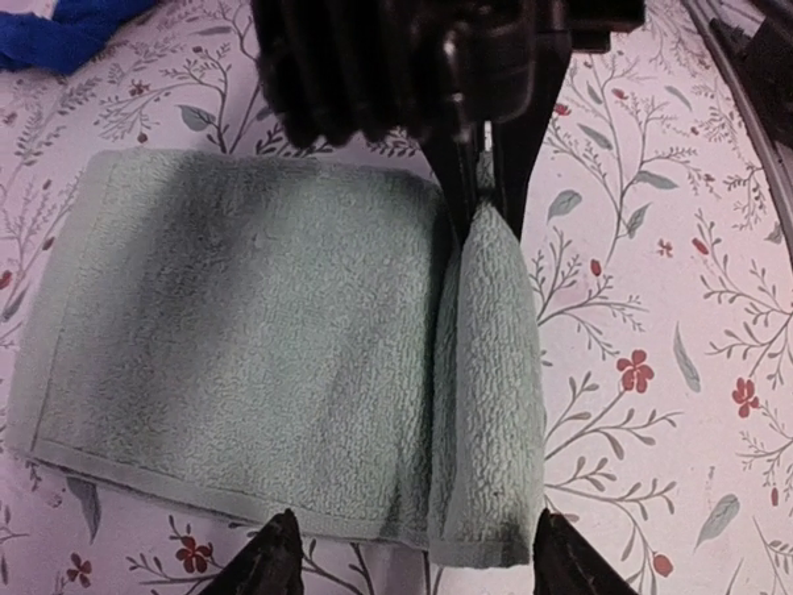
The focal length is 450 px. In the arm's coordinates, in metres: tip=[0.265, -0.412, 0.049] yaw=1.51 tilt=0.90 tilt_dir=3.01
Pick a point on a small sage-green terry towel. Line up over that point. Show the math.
Small sage-green terry towel: at (261, 336)
Where the gripper would land: (406, 530)
Gap right in the image ≈ -0.054 m
Gap up in the image ≈ 0.066 m
Image right, in the arm's axes = (cos(yaw), sin(yaw)) = (cos(1.51), sin(1.51)) = (0.061, 0.998)
Image up, in the arm's axes = (-sin(yaw), cos(yaw)) = (-0.998, 0.061)
Move = gap right * image right + gap up * image up = -0.054 * (0.061, 0.998) + 0.066 * (-0.998, 0.061) = (-0.069, -0.050) m
Target = tip + move = (0.265, -0.412) + (-0.069, -0.050) = (0.196, -0.462) m
Length of the move = sqrt((-0.069)^2 + (-0.050)^2) = 0.085 m
Lined up already (within 0.02 m)? 0.085 >= 0.02, so no
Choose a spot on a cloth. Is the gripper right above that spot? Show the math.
Cloth: at (86, 38)
Where the gripper would land: (406, 530)
Gap right in the image ≈ -0.226 m
Gap up in the image ≈ 0.264 m
Image right, in the arm's axes = (cos(yaw), sin(yaw)) = (cos(1.51), sin(1.51)) = (0.061, 0.998)
Image up, in the arm's axes = (-sin(yaw), cos(yaw)) = (-0.998, 0.061)
Move = gap right * image right + gap up * image up = -0.226 * (0.061, 0.998) + 0.264 * (-0.998, 0.061) = (-0.277, -0.209) m
Target = tip + move = (0.265, -0.412) + (-0.277, -0.209) = (-0.012, -0.621) m
Length of the move = sqrt((-0.277)^2 + (-0.209)^2) = 0.347 m
Lined up (within 0.02 m)? 0.347 >= 0.02, so no
